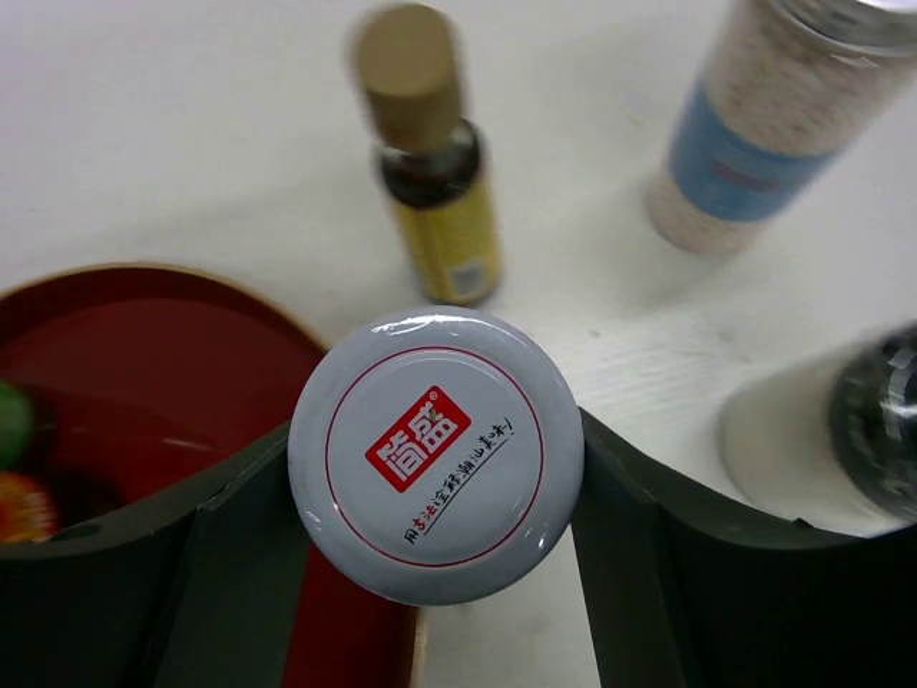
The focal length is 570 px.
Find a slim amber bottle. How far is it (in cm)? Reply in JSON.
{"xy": [431, 149], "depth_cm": 16.0}
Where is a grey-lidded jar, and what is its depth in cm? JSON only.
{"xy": [800, 72], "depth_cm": 15.9}
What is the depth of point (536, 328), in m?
0.275
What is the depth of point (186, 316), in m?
0.290
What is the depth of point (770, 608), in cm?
5.2
